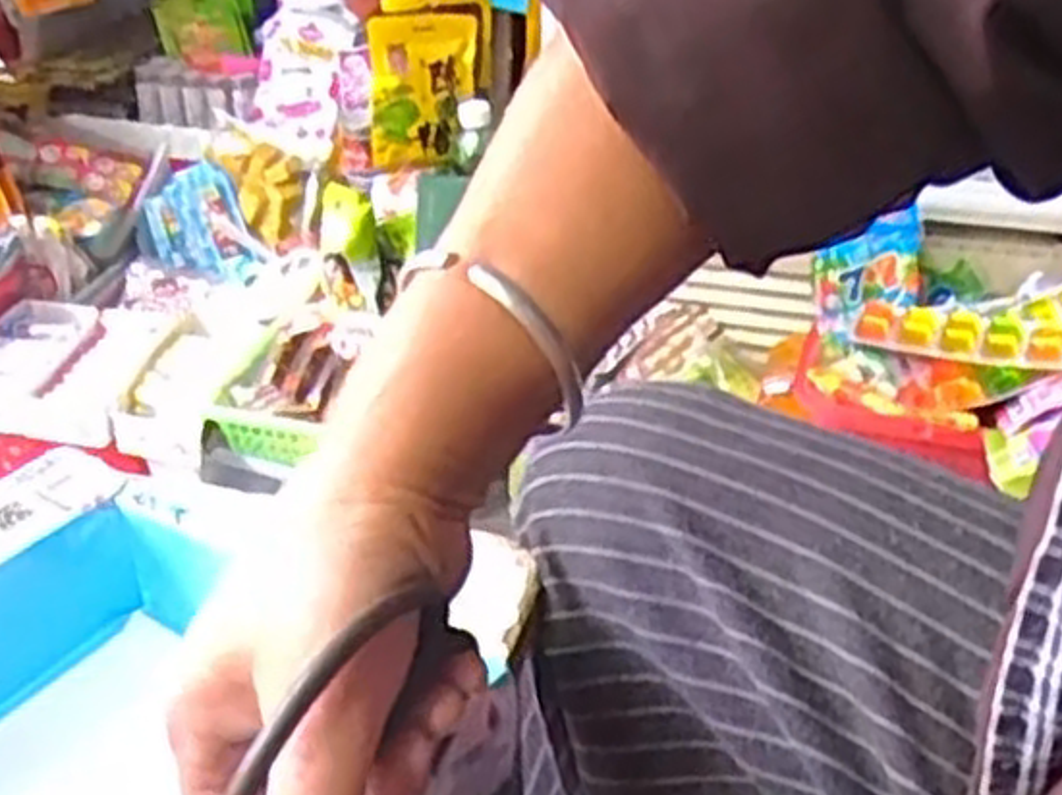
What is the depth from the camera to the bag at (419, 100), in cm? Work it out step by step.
Opposite edges: (426, 10), (426, 168)
Actual size across the line of sight ≈ 16.1 cm
Apparent size = 168 − 10 = 158 px
Focal length ≈ 1310 px
Depth = focal length × actual size / apparent size = 1310 × 16.1 / 158 = 133.5 cm
